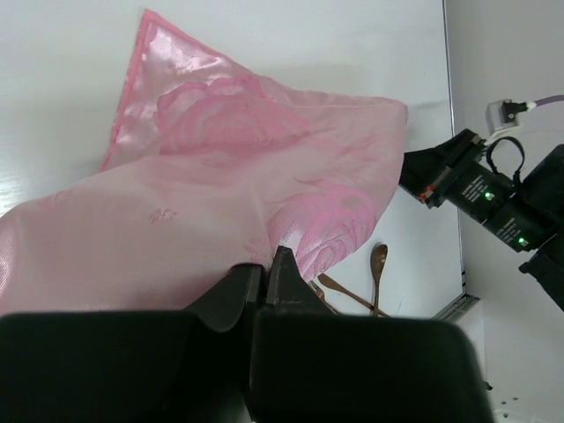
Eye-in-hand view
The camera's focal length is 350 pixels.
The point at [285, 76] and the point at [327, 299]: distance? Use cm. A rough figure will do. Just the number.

32

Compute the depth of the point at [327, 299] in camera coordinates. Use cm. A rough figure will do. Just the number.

53

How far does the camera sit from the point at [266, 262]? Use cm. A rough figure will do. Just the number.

12

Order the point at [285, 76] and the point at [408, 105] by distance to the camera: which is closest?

point at [285, 76]

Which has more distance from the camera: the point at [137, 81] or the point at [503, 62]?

point at [503, 62]

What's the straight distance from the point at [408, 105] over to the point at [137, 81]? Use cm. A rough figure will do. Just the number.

45

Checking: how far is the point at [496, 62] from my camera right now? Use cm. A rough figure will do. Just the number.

65

